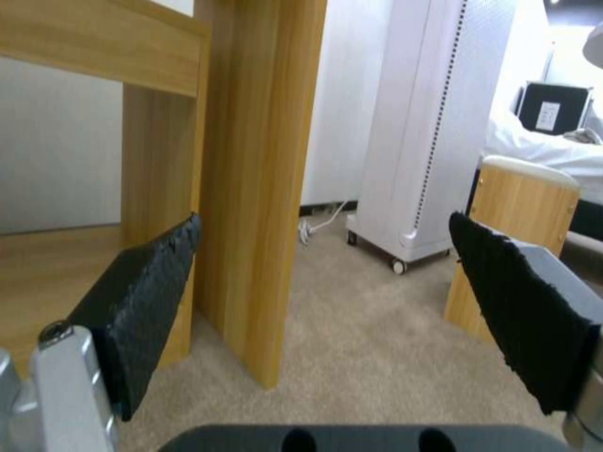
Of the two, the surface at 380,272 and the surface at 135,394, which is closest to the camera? surface at 135,394
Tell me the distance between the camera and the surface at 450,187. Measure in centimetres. 129.1
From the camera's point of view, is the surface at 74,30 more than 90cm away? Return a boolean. false
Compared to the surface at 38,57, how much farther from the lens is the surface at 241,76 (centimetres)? 22.8
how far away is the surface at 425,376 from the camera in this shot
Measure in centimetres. 74.5
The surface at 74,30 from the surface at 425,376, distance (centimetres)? 83.4
